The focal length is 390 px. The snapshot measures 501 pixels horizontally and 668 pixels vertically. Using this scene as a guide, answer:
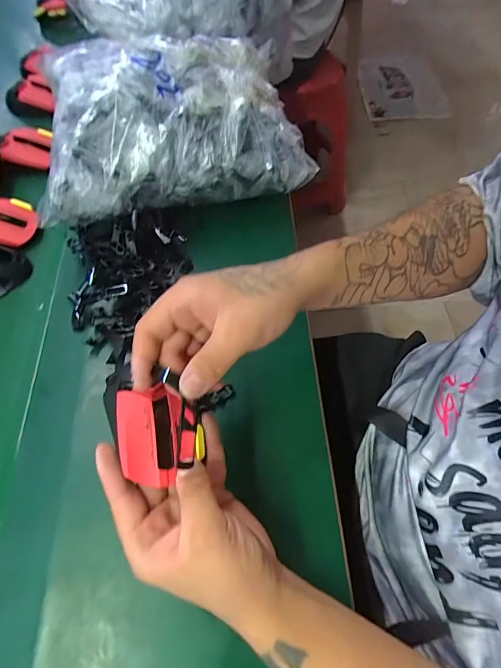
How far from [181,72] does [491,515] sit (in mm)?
513

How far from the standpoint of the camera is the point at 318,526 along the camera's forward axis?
1.161 feet

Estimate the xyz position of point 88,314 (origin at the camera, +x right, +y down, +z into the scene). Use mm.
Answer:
(-182, -22, 433)

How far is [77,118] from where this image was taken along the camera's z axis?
0.41 metres

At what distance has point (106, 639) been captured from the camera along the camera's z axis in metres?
0.30

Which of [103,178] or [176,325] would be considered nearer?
[176,325]

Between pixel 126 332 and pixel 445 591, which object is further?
pixel 126 332

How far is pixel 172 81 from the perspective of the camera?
0.41 meters

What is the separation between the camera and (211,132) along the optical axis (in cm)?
42.6

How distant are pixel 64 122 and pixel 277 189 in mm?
248

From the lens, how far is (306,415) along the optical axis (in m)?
0.40

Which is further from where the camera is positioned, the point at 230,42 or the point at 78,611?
the point at 230,42

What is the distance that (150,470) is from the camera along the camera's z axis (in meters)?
0.28

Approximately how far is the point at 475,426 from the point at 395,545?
0.14 meters

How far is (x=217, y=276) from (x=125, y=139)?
0.24 meters

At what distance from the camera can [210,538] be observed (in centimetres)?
24.7

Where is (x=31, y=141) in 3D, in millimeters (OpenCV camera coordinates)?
(-314, -277, 556)

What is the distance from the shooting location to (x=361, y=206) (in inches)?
57.93

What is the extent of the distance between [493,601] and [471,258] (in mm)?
271

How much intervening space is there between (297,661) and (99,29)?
0.70 m

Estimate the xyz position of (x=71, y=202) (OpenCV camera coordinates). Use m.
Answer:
(-0.197, -0.145, 0.426)

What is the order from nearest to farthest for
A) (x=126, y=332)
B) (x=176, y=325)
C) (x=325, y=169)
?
(x=176, y=325) → (x=126, y=332) → (x=325, y=169)

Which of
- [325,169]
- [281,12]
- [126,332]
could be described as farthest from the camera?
[325,169]
